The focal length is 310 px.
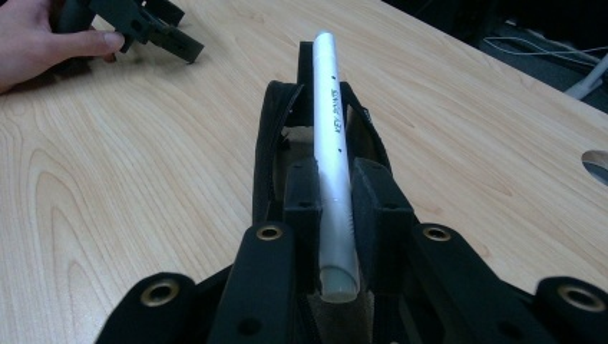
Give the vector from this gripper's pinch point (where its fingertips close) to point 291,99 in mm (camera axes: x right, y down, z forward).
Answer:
(-16, -52, 86)

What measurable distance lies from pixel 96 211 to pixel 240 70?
19.8 centimetres

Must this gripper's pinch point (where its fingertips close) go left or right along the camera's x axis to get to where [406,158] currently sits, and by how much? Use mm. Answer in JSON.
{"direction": "right", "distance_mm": 80}

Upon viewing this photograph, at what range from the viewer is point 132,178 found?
0.238m

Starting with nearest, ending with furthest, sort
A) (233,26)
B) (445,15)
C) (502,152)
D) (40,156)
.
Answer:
(40,156) < (502,152) < (233,26) < (445,15)

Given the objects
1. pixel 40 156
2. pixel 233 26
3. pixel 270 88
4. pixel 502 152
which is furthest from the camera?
pixel 233 26

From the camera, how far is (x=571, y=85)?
1480 mm

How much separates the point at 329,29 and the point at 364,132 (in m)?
0.282

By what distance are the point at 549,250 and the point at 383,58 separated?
0.257m

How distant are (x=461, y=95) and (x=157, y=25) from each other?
31.1 centimetres

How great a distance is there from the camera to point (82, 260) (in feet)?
0.640

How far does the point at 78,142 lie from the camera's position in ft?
0.847

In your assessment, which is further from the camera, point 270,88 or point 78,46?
point 78,46

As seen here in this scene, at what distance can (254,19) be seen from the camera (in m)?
0.419

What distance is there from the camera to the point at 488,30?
145.0 cm

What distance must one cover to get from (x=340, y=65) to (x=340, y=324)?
276mm

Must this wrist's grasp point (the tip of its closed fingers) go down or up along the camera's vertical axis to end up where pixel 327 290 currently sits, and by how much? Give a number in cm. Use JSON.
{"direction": "down", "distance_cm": 2.7}

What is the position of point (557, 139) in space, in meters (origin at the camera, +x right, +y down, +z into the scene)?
(0.241, -0.030, 0.294)

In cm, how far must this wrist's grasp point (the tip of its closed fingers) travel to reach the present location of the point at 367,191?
2.9

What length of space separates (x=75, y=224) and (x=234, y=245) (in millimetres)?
110

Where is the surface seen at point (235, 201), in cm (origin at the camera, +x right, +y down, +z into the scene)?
(-5.0, 2.2, 23.0)

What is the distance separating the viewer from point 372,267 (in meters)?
0.080

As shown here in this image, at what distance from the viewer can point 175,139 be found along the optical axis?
0.267m

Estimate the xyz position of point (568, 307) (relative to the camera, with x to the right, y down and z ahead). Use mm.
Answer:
(46, 24, 54)

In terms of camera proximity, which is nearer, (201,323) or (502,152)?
(201,323)

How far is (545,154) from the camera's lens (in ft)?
0.920

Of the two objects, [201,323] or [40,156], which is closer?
[201,323]
